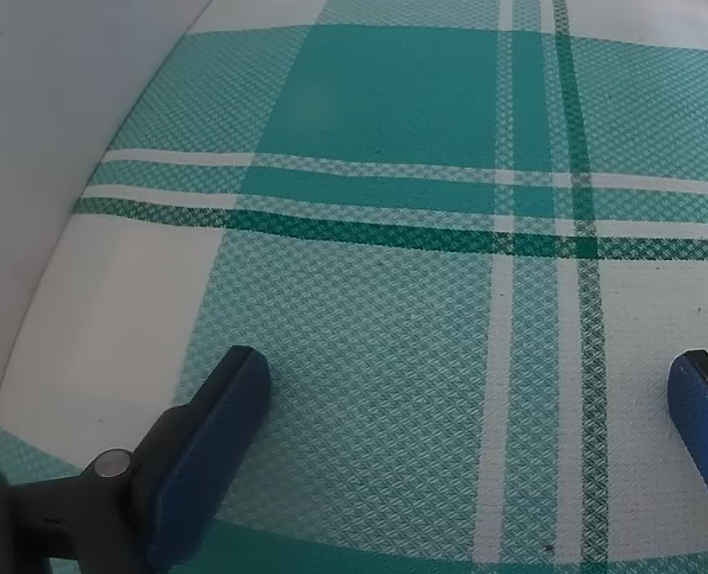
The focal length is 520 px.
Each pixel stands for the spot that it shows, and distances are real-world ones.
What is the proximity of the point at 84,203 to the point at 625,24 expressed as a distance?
21.8 centimetres

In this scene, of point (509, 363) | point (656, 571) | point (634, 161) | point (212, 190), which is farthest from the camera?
point (212, 190)

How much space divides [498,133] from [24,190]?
15.3 centimetres

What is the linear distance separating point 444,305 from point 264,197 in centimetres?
6.3

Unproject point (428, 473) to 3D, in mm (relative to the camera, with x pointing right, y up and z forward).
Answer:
(14, -41, 107)

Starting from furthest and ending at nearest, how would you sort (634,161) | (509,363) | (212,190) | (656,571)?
(212,190)
(634,161)
(509,363)
(656,571)

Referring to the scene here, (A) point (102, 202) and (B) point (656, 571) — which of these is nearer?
(B) point (656, 571)

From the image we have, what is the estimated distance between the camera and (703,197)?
125 mm

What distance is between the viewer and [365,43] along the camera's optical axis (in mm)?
182

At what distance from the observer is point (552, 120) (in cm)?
14.9

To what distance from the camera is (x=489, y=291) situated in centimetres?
12.5

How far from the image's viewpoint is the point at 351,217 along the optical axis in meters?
0.143

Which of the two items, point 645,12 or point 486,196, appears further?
point 645,12

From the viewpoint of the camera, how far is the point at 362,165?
0.498 feet

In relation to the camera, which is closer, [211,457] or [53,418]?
[211,457]

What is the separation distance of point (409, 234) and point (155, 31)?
0.476ft

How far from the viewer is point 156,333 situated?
13.5 centimetres

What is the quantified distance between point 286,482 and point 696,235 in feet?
0.403

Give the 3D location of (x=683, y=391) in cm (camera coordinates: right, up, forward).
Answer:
(6.8, -2.5, 9.4)

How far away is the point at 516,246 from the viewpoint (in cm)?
13.0

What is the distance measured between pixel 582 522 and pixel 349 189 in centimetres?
10.6

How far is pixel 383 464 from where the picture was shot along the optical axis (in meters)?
0.110

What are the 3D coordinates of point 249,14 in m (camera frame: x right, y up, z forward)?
(-0.052, 0.118, 0.208)
